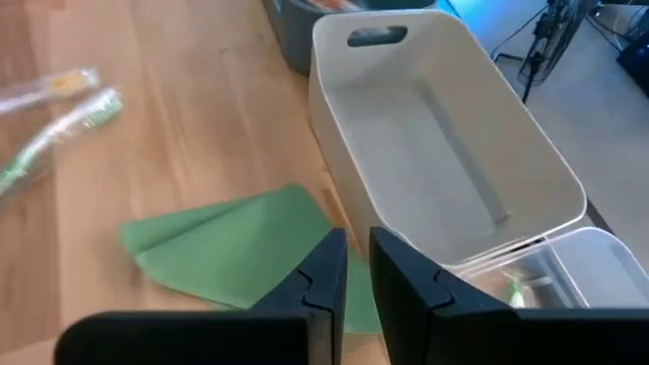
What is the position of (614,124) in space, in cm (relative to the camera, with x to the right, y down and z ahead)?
(159.3, -32.8, 182.6)

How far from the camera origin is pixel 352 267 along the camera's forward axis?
0.216 m

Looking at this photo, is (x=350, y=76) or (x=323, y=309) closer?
(x=323, y=309)

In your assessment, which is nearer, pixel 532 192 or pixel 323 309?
pixel 323 309

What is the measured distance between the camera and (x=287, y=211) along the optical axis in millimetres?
236

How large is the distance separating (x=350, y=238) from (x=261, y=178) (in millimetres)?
84

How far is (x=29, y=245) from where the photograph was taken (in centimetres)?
20.2

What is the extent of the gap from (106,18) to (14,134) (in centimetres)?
13.5

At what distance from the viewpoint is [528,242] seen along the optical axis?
0.187 m

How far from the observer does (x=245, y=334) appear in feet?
0.113

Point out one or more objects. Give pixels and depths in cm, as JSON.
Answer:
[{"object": "folded green cloth", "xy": [238, 252], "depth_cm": 21.8}, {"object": "white bin", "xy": [436, 147], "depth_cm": 30.7}]

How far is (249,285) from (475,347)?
0.186 m

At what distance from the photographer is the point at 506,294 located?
0.251 meters

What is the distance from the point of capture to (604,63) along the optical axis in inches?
82.50

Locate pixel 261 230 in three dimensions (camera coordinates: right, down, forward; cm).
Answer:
(-4.8, 3.3, 22.7)

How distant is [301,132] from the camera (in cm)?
28.6

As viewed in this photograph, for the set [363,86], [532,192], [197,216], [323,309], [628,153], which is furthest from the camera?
[628,153]

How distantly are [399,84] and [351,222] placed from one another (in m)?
0.156
